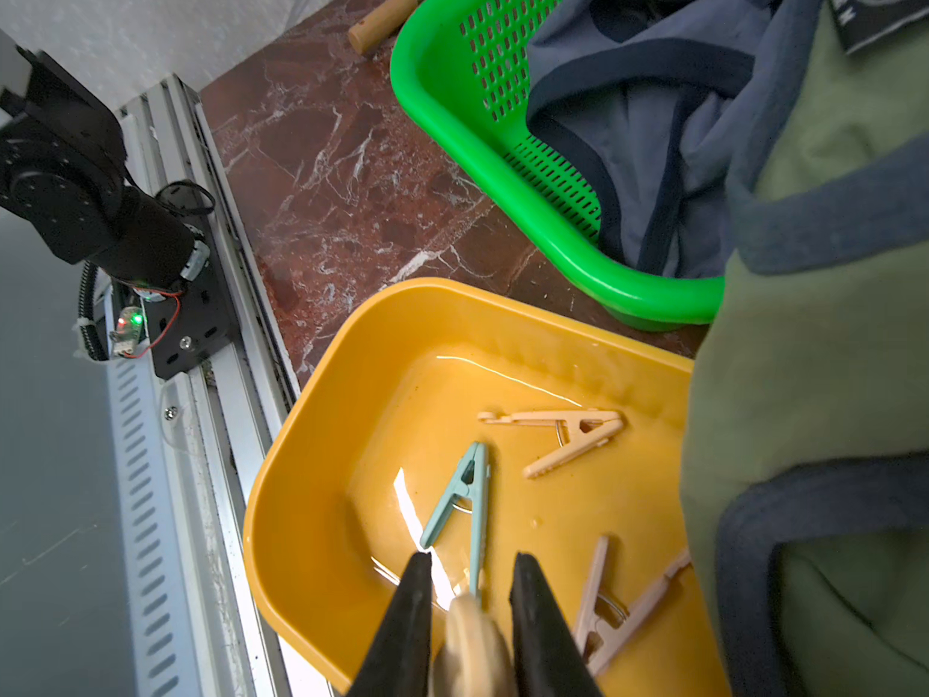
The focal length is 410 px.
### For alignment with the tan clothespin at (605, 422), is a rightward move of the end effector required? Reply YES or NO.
YES.

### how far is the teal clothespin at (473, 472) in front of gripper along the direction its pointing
4.2 inches more.

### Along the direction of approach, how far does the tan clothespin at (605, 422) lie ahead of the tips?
4.4 inches in the pointing direction.

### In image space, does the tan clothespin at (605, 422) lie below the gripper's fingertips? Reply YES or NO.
NO.

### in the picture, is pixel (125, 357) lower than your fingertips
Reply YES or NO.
NO.

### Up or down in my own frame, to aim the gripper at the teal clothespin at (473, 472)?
You'd move down.

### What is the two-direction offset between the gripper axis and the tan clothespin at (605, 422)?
The gripper should go 2.7 inches right and 1.7 inches down.

